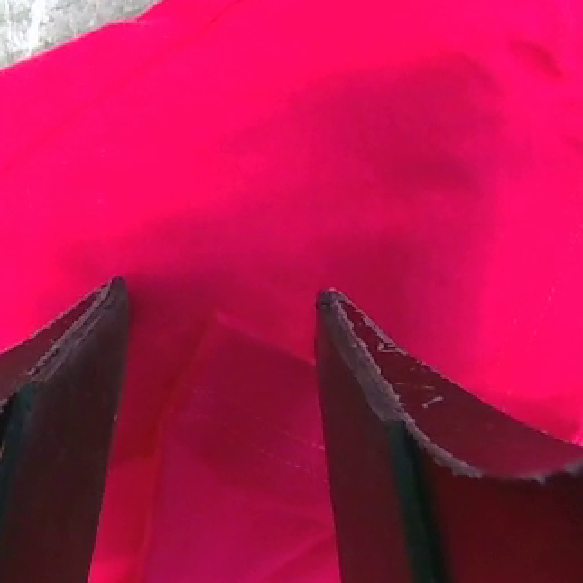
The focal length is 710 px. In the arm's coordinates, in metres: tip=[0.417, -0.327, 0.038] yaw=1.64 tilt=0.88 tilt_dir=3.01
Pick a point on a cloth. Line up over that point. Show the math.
Cloth: pixel (509, 105)
Going straight down, the gripper lands at: (215, 299)
Gap right in the image ≈ 0.067 m
Gap up in the image ≈ 0.044 m
Image right, in the arm's axes = (cos(yaw), sin(yaw)) = (cos(1.64), sin(1.64)) = (-0.069, 0.998)
Image up, in the arm's axes = (-sin(yaw), cos(yaw)) = (-0.998, -0.069)
Move = gap right × image right + gap up × image up = 0.067 × (-0.069, 0.998) + 0.044 × (-0.998, -0.069) = (-0.049, 0.064) m
New position = tip + move = (0.417, -0.327) + (-0.049, 0.064) = (0.368, -0.263) m
Length of the move = √((-0.049)² + 0.064²) = 0.081 m
Lined up before moving (within 0.02 m)? 0.081 ≥ 0.02, so no
